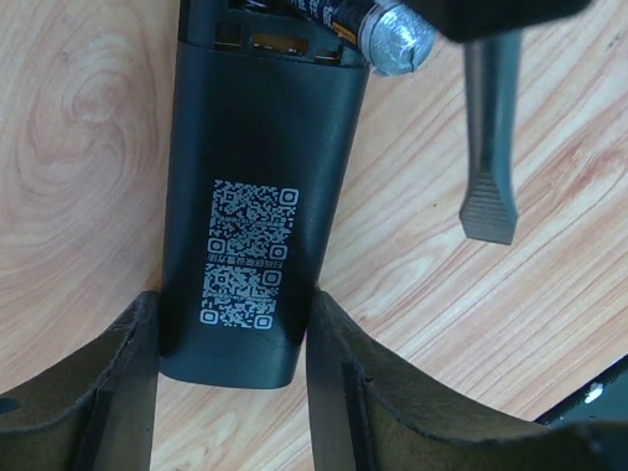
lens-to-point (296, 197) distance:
120 mm
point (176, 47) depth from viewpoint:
106 mm
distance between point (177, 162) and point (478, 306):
94 mm
